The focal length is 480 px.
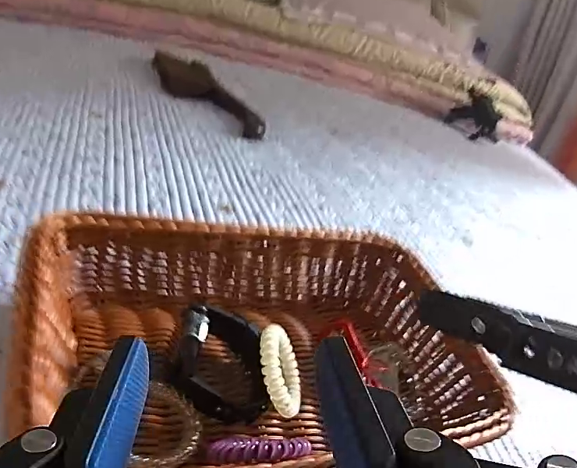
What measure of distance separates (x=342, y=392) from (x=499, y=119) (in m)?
1.394

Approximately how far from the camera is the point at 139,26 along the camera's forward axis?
0.957m

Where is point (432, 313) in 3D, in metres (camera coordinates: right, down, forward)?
(0.070, 0.038, 0.225)

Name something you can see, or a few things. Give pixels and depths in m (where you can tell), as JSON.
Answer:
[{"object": "brown wicker basket", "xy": [59, 304]}, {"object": "brown hairbrush", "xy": [207, 95], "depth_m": 0.745}, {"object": "clear bracelet", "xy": [167, 428]}, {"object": "purple spiral band", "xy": [258, 447]}, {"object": "red cord", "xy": [355, 339]}, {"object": "black hair clip", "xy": [476, 114], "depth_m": 1.314}]

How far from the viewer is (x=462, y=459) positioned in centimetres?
7.4

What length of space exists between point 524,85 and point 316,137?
6.049 ft

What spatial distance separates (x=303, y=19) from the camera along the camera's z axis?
111.1 cm

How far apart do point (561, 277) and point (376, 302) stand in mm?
445

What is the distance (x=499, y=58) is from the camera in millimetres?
2159

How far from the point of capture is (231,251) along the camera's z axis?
0.331 meters

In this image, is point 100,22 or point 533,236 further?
point 100,22

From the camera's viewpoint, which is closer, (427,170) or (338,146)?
(338,146)

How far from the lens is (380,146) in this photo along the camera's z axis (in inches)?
33.53

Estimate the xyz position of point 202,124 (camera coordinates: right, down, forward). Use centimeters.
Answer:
(-11.8, -15.1, 65.0)

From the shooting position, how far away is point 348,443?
0.293 ft

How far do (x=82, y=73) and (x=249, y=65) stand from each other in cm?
46.1

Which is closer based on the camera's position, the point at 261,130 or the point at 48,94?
the point at 48,94

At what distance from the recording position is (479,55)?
6.888 feet
